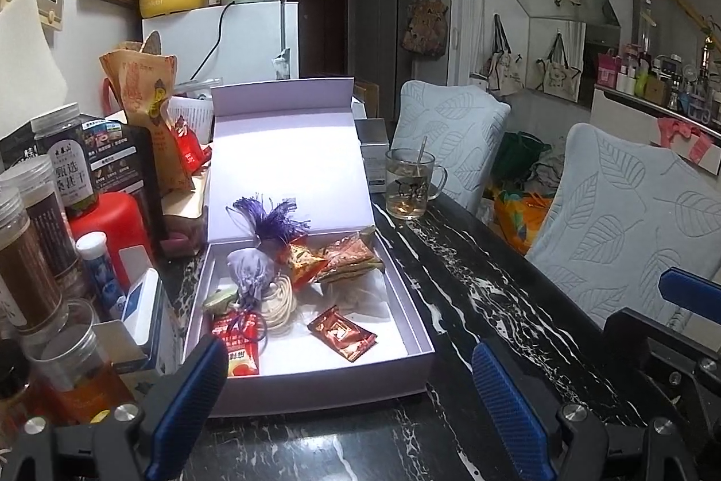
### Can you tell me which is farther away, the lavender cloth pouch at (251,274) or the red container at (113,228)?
The lavender cloth pouch

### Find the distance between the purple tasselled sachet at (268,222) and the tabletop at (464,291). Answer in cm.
26.8 centimetres

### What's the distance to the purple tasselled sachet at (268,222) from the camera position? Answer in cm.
43.3 centimetres

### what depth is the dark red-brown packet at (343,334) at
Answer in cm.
36.6 centimetres

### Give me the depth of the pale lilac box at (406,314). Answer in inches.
14.1 inches

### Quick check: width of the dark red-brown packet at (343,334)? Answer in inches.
1.5 inches

